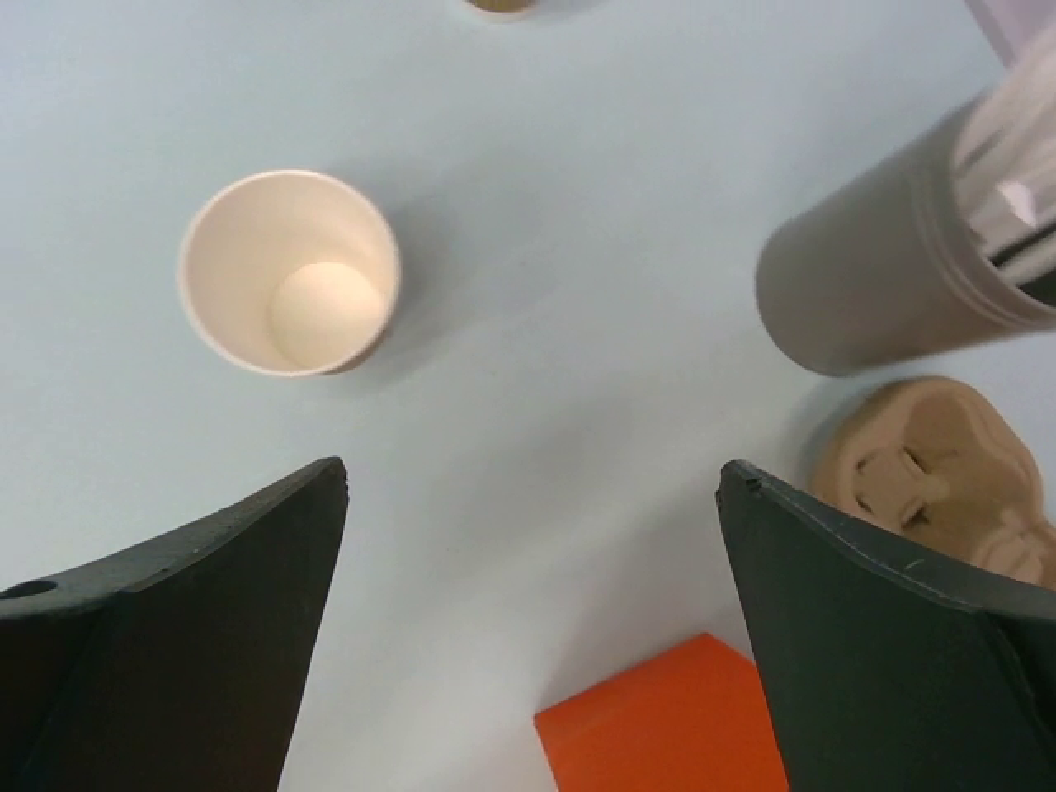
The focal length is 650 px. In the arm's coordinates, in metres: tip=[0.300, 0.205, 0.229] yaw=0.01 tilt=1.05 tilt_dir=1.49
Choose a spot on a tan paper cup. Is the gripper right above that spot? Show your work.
Tan paper cup: at (287, 259)
Going straight down, the gripper lands at: (473, 490)
Error right in the image ≈ -0.099 m
Error up in the image ≈ 0.118 m
Image right, in the arm's axes = (cos(yaw), sin(yaw)) = (cos(0.01), sin(0.01)) = (1.000, 0.010)
Image up, in the arm's axes = (-sin(yaw), cos(yaw)) = (-0.010, 1.000)
Move = error right × image right + error up × image up = -0.099 × (1.000, 0.010) + 0.118 × (-0.010, 1.000) = (-0.100, 0.117) m
New position = tip + move = (0.300, 0.205) + (-0.100, 0.117) = (0.200, 0.322) m
Length of the move = √((-0.100)² + 0.117²) = 0.154 m
Lined up (within 0.02 m)? 0.154 ≥ 0.02, so no
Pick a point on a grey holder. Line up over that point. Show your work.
Grey holder: at (875, 279)
Going straight down, the gripper lands at: (473, 490)
Error right in the image ≈ 0.177 m
Error up in the image ≈ 0.094 m
Image right, in the arm's axes = (cos(yaw), sin(yaw)) = (cos(0.01), sin(0.01)) = (1.000, 0.010)
Image up, in the arm's axes = (-sin(yaw), cos(yaw)) = (-0.010, 1.000)
Move = error right × image right + error up × image up = 0.177 × (1.000, 0.010) + 0.094 × (-0.010, 1.000) = (0.176, 0.096) m
New position = tip + move = (0.300, 0.205) + (0.176, 0.096) = (0.476, 0.301) m
Length of the move = √(0.176² + 0.096²) = 0.200 m
Already lined up (within 0.02 m)? 0.200 ≥ 0.02, so no
